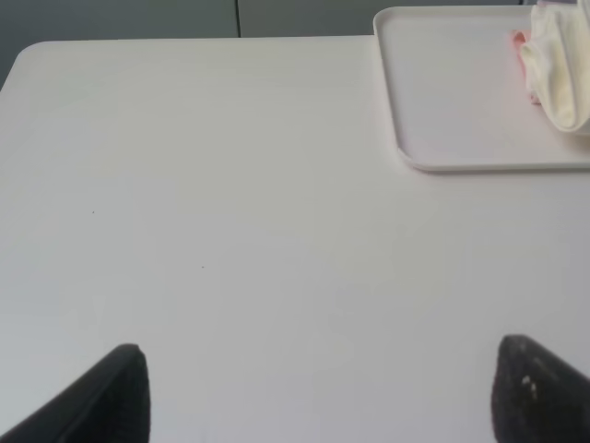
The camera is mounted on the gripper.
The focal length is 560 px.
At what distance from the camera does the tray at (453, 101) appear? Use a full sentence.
The tray at (453, 101) is at a depth of 59.0 centimeters.

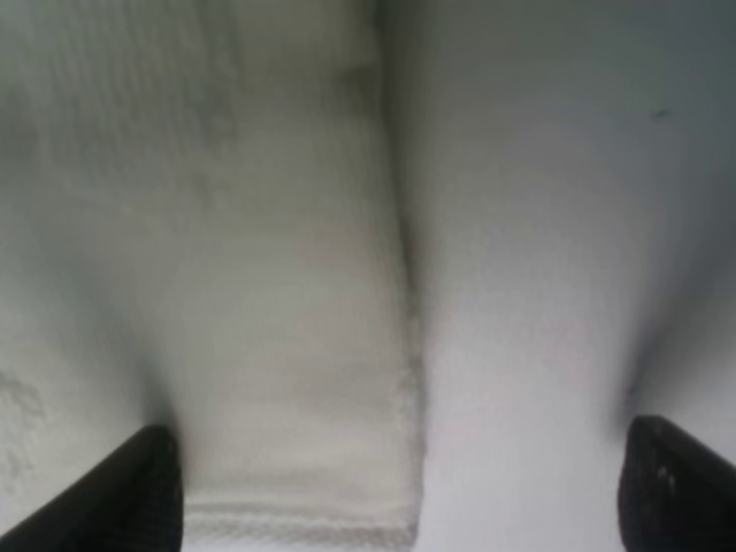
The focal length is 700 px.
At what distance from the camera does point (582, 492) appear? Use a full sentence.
Point (582, 492) is at a depth of 13.3 centimeters.

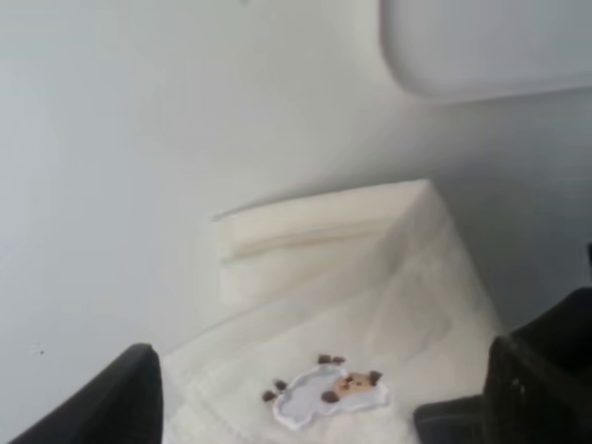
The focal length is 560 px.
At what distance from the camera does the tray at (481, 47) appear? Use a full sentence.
The tray at (481, 47) is at a depth of 27.1 centimeters.

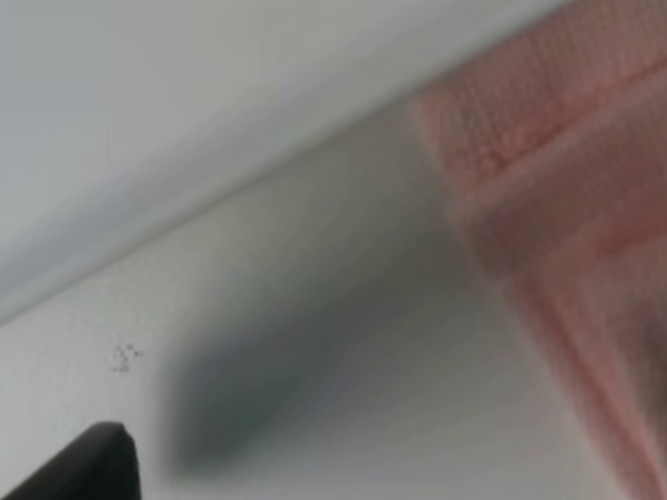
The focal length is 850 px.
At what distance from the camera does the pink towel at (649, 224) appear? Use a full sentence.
The pink towel at (649, 224) is at a depth of 11.4 centimeters.

